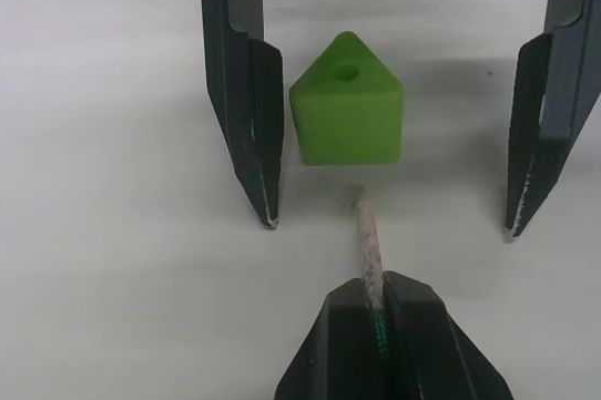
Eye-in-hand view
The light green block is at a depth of 5 inches.
